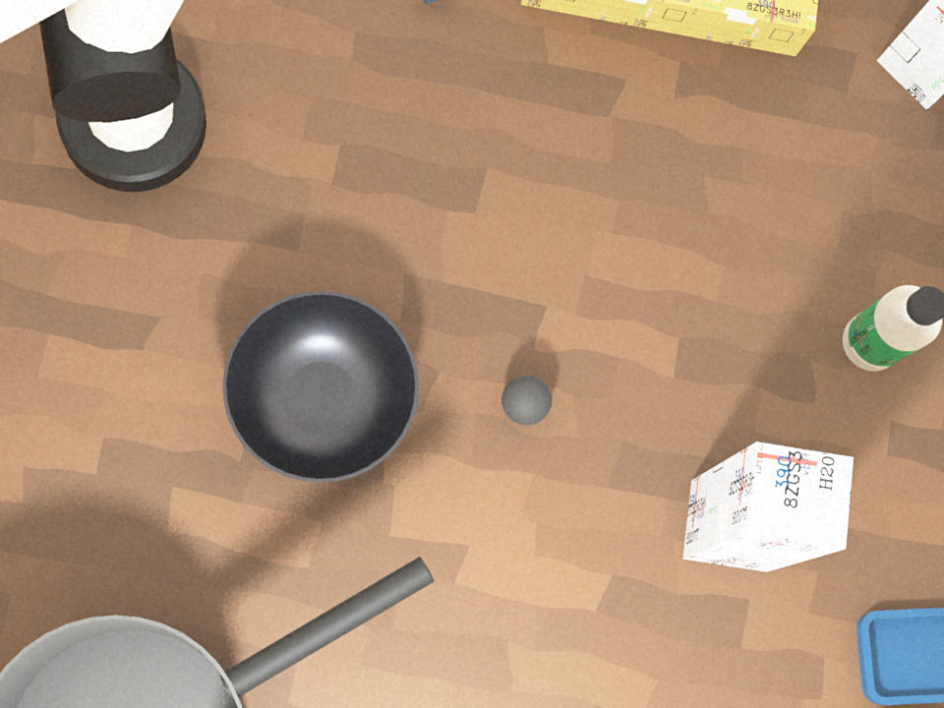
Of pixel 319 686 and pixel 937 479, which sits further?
pixel 937 479

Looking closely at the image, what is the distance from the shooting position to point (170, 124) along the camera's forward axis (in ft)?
4.354

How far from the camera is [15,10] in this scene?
1034 mm

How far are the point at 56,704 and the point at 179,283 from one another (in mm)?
360

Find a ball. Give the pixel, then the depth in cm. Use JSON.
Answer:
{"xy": [526, 399], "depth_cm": 129.8}

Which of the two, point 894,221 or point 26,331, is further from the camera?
point 894,221

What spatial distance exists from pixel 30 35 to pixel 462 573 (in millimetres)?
600

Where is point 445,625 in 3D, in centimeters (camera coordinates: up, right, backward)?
(-22.5, -2.2, -129.3)

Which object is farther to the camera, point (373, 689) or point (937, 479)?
point (937, 479)

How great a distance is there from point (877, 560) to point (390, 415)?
0.436 m

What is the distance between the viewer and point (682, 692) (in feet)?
4.267

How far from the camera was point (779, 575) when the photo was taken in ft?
4.365

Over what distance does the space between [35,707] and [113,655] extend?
0.071 metres

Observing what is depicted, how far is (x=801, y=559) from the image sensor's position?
48.07 inches

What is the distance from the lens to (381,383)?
131.9 centimetres

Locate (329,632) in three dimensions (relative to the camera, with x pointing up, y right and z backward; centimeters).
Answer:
(-20.6, -10.5, -115.6)

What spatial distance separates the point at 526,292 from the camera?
4.471 ft

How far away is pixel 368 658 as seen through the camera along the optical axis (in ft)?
4.203

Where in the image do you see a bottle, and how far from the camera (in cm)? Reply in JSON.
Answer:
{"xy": [894, 326], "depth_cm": 128.1}
